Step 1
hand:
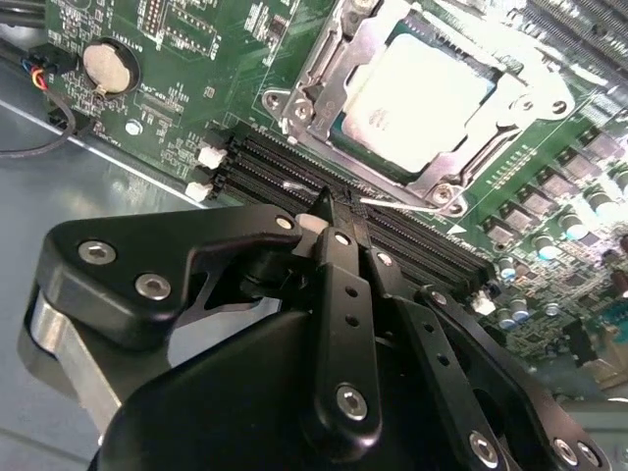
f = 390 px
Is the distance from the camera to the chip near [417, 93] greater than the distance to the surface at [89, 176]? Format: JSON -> {"value": false}
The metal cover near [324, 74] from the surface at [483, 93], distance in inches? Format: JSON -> {"value_in": 2.3}
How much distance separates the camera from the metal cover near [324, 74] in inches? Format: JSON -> {"value_in": 5.7}
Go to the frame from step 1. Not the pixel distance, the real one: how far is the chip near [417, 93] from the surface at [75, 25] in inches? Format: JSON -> {"value_in": 5.5}
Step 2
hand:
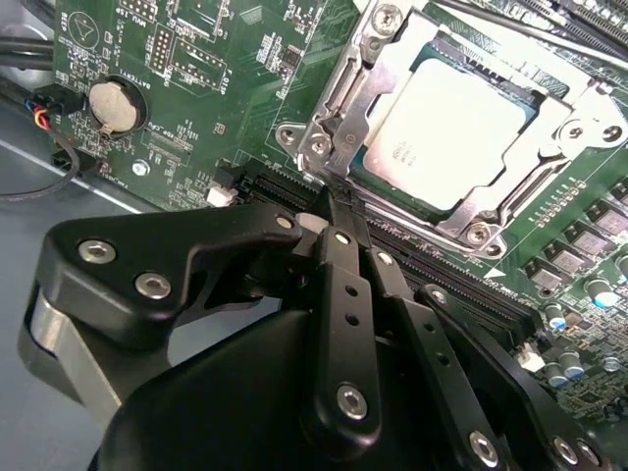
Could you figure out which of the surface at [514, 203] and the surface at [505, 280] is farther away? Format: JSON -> {"value": "surface at [505, 280]"}
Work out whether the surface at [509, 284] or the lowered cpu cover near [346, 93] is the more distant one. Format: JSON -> {"value": "surface at [509, 284]"}
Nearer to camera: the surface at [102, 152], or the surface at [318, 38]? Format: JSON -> {"value": "surface at [318, 38]"}
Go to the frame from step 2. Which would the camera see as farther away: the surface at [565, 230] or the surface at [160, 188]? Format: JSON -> {"value": "surface at [160, 188]"}
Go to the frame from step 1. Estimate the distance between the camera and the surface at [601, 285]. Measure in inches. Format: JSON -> {"value_in": 7.5}
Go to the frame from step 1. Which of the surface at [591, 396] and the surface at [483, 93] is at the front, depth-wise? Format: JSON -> {"value": "surface at [483, 93]"}
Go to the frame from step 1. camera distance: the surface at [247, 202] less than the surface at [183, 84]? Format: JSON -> {"value": false}
